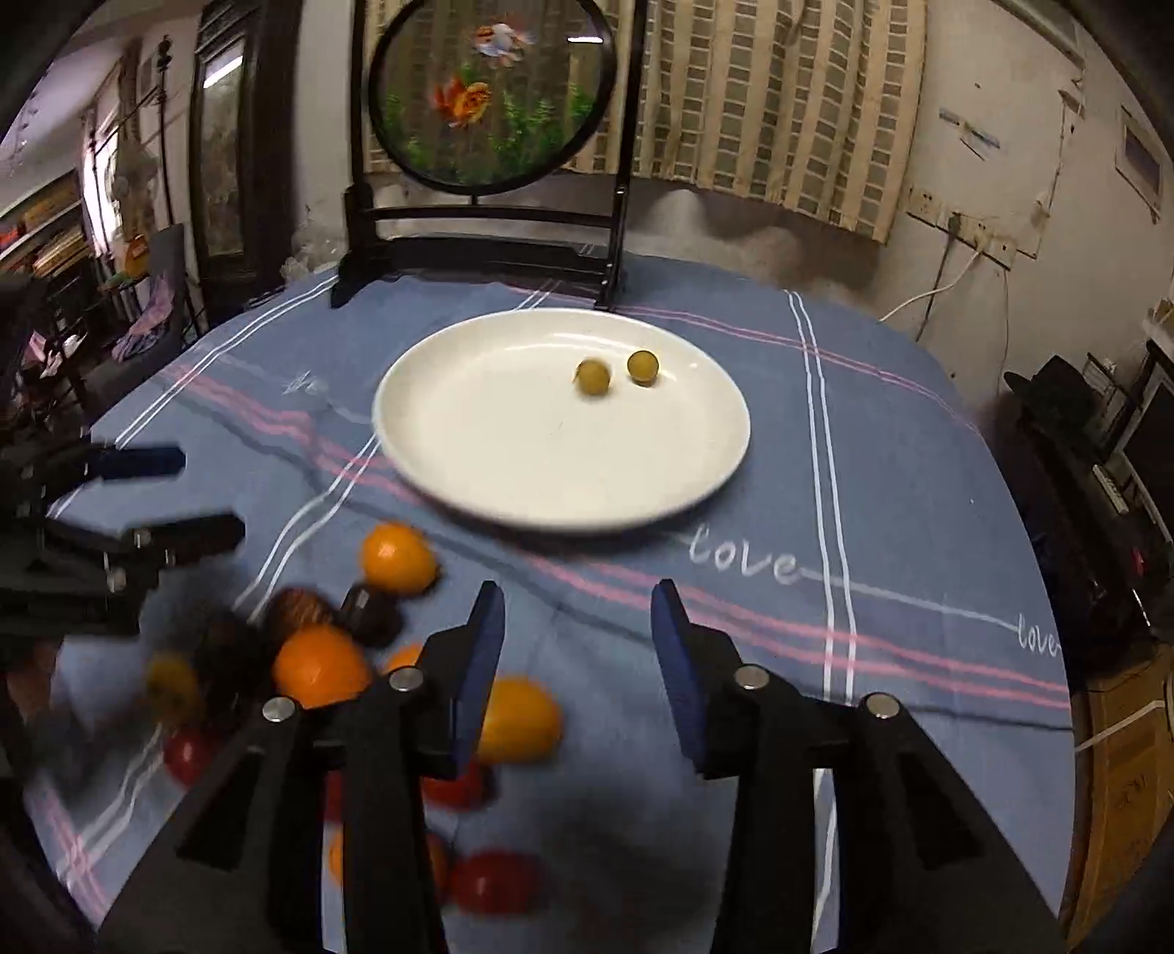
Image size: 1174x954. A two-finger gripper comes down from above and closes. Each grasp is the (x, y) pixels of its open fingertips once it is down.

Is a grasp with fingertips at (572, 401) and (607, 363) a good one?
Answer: Yes

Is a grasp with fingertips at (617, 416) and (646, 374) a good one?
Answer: No

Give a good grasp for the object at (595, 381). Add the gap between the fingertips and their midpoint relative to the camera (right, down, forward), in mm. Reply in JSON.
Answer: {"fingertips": [[567, 374], [617, 390]], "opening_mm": 42, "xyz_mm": [9, -74, 340]}

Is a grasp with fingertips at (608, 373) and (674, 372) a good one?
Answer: No

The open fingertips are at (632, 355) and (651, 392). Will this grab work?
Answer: Yes

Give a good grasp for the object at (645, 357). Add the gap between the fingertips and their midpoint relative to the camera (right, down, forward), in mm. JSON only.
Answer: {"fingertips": [[624, 364], [662, 379]], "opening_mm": 35, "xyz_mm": [49, -86, 351]}

